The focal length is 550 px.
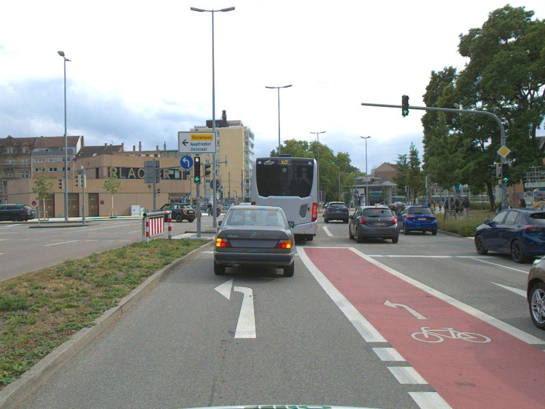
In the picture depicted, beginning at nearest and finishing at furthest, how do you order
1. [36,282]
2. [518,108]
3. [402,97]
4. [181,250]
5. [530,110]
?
[36,282] < [181,250] < [402,97] < [530,110] < [518,108]

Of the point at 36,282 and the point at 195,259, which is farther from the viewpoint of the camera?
the point at 195,259

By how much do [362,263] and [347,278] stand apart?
10.2 ft

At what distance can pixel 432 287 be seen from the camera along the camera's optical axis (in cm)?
1032

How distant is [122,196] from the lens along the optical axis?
7097 centimetres

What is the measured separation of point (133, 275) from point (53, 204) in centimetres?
6008

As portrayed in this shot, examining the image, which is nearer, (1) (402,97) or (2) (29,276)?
(2) (29,276)

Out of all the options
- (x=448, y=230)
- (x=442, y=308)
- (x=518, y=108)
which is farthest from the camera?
(x=518, y=108)

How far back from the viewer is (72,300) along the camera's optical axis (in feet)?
25.6

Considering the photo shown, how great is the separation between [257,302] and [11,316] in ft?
11.3

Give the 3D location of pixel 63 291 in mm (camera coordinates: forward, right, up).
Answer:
(8367, -3210, -1273)

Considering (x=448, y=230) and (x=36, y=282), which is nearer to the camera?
(x=36, y=282)

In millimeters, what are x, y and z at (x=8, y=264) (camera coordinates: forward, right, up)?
(12786, -6219, -1352)

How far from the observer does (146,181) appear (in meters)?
60.4

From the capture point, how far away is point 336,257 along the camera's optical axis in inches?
621

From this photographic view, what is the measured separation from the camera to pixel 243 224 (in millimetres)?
12228

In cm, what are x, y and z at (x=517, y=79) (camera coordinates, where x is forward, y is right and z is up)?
(5149, 2271, 1102)

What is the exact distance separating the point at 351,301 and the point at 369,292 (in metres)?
1.06

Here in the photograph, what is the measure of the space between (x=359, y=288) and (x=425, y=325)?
10.1 ft

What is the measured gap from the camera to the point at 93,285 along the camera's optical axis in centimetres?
916

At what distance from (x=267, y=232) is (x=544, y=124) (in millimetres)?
59472

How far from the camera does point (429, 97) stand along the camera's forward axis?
62.6 metres

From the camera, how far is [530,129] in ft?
170
